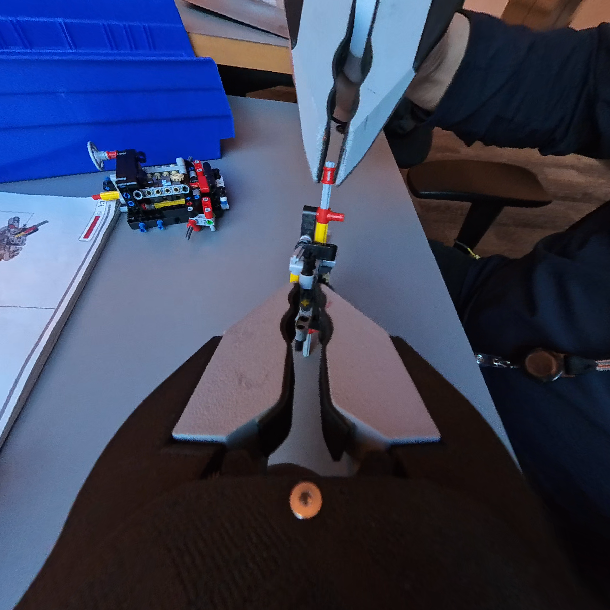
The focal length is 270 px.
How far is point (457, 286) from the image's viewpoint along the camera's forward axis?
406mm

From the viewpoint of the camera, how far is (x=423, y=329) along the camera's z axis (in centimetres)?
24.0

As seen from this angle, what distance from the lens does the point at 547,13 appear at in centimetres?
331.3

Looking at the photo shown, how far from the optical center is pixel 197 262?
25.5cm

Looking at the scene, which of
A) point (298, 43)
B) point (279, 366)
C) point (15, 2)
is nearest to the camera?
point (279, 366)

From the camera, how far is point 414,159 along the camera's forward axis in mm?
959

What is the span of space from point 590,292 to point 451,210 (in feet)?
4.907

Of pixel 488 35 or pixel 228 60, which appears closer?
pixel 488 35

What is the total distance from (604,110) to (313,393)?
0.404 meters

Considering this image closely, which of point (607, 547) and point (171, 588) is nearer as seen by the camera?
point (171, 588)

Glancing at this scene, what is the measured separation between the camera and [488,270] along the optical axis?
39.9 cm

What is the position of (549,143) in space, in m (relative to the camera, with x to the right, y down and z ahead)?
(0.288, -0.189, 0.320)

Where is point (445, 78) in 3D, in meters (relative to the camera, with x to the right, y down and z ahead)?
(0.130, -0.208, 0.254)

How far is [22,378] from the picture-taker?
177mm

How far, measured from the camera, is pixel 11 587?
0.427ft

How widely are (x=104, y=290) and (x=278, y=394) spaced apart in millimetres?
224

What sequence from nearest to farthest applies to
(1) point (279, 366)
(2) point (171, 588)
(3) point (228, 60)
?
(2) point (171, 588)
(1) point (279, 366)
(3) point (228, 60)

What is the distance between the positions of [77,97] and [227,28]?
302 millimetres

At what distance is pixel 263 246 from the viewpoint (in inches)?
10.85

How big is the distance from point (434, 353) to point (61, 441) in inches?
10.60

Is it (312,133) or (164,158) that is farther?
(164,158)

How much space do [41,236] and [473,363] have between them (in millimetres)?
393

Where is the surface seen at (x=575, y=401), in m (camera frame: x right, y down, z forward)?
(0.228, 0.082, 0.223)
